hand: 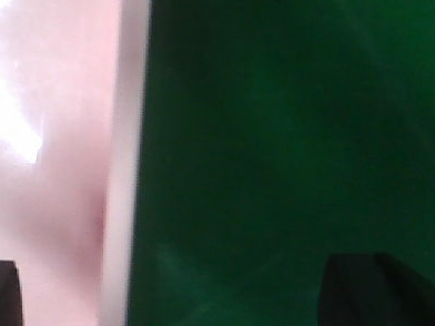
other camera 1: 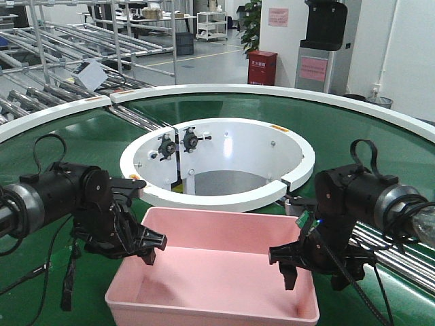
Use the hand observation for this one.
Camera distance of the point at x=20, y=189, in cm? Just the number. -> 18.8
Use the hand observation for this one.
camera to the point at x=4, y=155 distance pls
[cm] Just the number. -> 19.4
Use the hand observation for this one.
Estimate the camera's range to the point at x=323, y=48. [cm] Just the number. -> 18.9
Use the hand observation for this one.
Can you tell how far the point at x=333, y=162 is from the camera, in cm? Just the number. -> 19.6
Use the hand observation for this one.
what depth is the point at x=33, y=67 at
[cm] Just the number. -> 18.9
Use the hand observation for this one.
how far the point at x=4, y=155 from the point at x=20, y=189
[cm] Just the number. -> 1.6
